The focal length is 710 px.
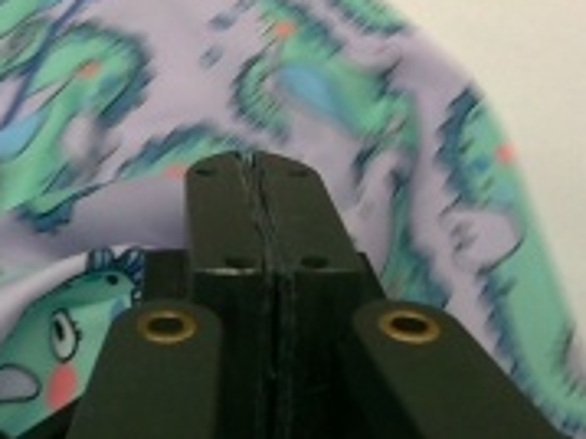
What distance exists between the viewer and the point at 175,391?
6.2 centimetres

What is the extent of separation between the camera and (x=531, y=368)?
20.6 cm

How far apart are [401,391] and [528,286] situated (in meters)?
0.172

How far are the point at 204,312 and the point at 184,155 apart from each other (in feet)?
0.541

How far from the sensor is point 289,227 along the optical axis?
0.093 m

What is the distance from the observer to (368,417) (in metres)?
0.069

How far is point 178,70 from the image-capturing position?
0.851 ft

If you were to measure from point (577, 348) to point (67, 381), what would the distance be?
0.456ft

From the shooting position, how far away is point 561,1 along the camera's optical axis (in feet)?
0.997

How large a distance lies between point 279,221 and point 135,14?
207 mm

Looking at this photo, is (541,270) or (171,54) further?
(171,54)

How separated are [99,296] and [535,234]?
136mm

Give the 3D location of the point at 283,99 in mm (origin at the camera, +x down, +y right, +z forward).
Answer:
(-42, -4, 251)

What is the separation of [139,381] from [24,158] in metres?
0.187

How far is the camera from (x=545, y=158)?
255 mm

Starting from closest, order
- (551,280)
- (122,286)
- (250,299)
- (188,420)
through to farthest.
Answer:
1. (188,420)
2. (250,299)
3. (122,286)
4. (551,280)

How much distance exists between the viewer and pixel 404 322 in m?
0.075

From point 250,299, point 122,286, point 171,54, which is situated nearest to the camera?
point 250,299

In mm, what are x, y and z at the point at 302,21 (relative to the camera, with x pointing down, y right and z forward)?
(-79, 3, 283)

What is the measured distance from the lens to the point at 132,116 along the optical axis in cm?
24.5

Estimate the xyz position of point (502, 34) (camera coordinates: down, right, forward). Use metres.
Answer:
(-0.073, 0.081, 0.289)

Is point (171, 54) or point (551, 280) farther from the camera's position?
point (171, 54)

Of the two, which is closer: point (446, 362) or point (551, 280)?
point (446, 362)
